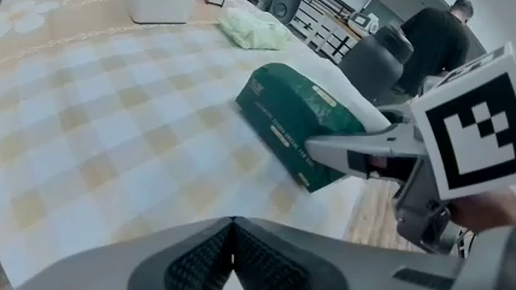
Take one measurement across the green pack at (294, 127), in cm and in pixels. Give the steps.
Physical size ~ 9.6 cm
Edge pixels: (272, 150), (329, 93)
Size in the image = sqrt((329 - 272)**2 + (150 - 93)**2) = 81 px
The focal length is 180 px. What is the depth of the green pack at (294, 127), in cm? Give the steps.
Distance from the camera = focal length * physical size / size in the image = 180 * 9.6 / 81 = 21.3 cm
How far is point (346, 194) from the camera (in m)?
0.251
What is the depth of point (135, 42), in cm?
26.4
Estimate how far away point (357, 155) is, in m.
0.135
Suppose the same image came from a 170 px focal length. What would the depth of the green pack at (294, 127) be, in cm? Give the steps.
Distance from the camera = focal length * physical size / size in the image = 170 * 9.6 / 81 = 20.1 cm
